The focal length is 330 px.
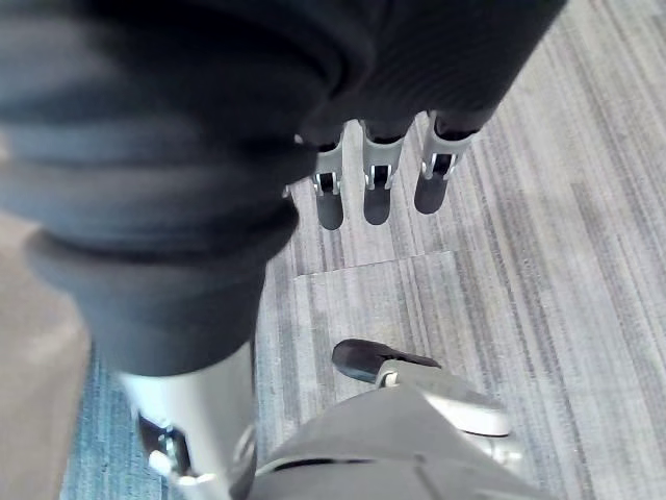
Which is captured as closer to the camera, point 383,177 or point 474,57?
point 474,57

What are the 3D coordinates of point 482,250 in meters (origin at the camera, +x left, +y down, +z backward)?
(-0.252, -0.023, -0.503)

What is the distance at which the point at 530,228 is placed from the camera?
493 millimetres

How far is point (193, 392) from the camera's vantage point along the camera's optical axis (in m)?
0.077

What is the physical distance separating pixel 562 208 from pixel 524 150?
4.26 inches

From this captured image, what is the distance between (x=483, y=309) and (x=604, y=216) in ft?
0.710

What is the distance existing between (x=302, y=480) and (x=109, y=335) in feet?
0.251

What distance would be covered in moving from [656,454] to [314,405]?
1.461ft

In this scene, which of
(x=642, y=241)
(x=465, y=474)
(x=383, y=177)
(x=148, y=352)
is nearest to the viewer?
(x=148, y=352)

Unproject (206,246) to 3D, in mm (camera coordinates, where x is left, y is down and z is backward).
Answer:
(20, -4, -61)

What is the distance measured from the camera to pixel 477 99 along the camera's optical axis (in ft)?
0.279

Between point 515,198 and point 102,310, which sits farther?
point 515,198

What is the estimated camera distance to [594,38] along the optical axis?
1.748ft

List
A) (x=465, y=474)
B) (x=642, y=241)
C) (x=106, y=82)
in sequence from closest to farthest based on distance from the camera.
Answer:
(x=106, y=82) < (x=465, y=474) < (x=642, y=241)

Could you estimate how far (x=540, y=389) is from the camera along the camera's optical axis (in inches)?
17.65

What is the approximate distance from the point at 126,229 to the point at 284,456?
10.5 centimetres

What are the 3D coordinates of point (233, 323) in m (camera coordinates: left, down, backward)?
(0.019, 0.013, -0.074)

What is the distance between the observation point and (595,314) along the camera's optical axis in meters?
0.450

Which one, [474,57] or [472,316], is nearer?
[474,57]

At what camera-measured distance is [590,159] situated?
0.493 meters

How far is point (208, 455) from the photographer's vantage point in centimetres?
9.0

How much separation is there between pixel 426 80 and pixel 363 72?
2.0 centimetres

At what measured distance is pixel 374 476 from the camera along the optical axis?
0.106m
